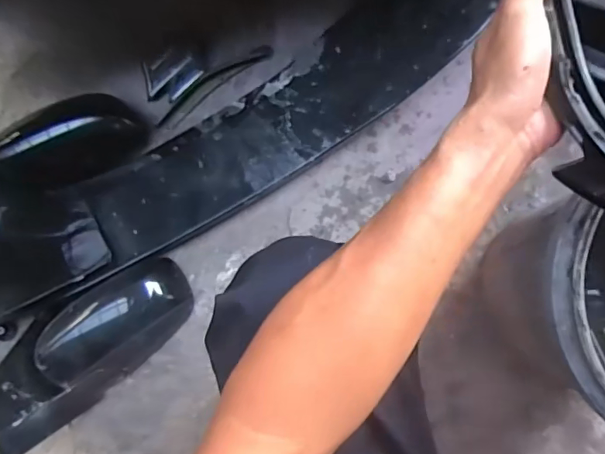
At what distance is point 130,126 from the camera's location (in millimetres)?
862

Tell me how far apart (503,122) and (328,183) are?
20.68 inches

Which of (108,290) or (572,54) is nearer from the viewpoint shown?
(572,54)

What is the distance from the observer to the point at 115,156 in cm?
90.0

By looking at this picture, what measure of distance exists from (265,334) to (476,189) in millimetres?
159

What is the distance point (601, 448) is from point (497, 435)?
0.154 metres

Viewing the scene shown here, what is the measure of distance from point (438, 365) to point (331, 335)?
1.750 feet

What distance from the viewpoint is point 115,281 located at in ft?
2.437

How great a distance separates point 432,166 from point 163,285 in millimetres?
573

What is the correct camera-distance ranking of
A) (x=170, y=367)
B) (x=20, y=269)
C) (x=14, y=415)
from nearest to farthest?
(x=14, y=415)
(x=170, y=367)
(x=20, y=269)

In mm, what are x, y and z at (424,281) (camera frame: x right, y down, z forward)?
(75, 34, 289)

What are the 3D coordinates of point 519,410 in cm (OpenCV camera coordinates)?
(33.7, 28.5, 70.8)

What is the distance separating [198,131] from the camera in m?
0.789

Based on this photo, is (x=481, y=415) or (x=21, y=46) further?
(x=21, y=46)

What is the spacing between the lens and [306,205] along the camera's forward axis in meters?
0.805

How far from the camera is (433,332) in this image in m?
0.754

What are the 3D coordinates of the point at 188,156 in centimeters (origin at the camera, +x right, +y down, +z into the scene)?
(-17.8, -11.0, 78.2)

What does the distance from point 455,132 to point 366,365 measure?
155 mm

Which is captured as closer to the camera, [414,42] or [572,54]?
[572,54]

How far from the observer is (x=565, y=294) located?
1.323ft

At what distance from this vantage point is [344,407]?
0.285 metres

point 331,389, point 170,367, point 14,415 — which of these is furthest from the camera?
point 170,367

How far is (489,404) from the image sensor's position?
0.726 metres
